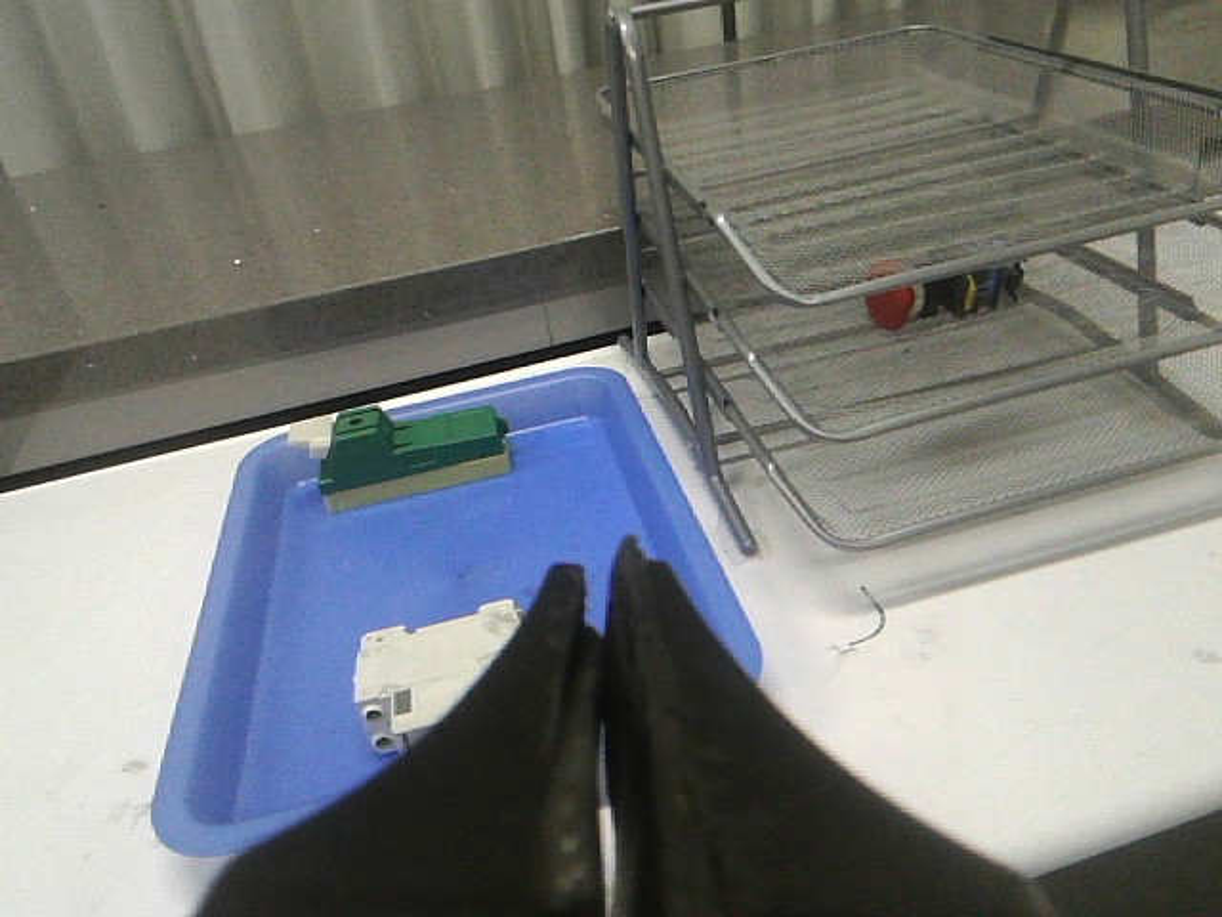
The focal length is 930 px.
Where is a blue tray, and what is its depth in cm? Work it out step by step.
Pixel: (264, 746)
Edge pixels: (188, 668), (683, 500)
Size in the image = sqrt((683 - 188)^2 + (668 - 500)^2) = 523 px
Actual size: about 25.9 cm
Depth = focal length * actual size / size in the image = 930 * 25.9 / 523 = 46.1 cm
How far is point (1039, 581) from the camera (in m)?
0.461
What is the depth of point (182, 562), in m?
0.577
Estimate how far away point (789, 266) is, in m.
0.450
